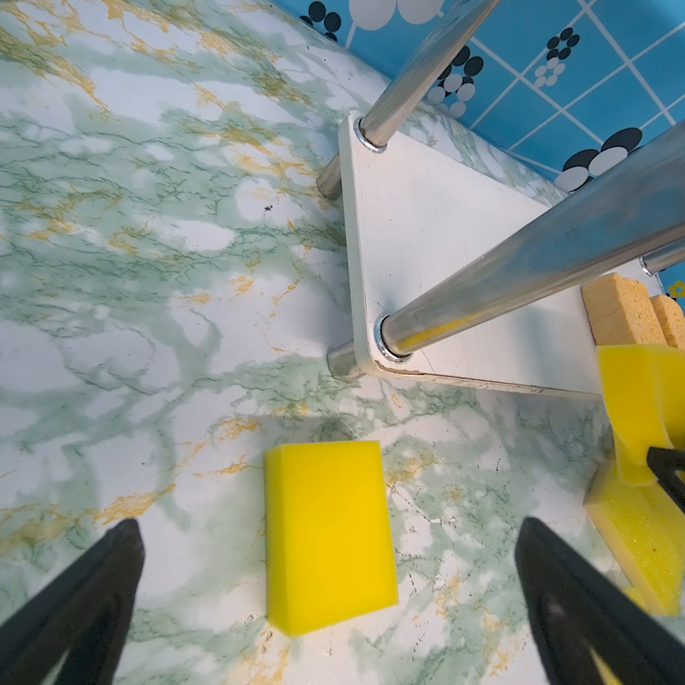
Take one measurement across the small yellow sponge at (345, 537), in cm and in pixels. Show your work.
Physical size ≈ 7.5 cm
Opposite edges: (266, 542), (391, 535)
Size in pixels = √((391 - 266)² + (542 - 535)²) = 125 px
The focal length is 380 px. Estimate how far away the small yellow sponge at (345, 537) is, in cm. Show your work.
Depth = focal length · physical size / size in pixels = 380 · 7.5 / 125 = 22.8 cm
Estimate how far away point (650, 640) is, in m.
0.060
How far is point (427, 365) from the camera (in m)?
0.247
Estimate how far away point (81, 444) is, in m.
0.196
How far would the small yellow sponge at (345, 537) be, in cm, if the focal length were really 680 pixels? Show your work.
Depth = focal length · physical size / size in pixels = 680 · 7.5 / 125 = 40.8 cm
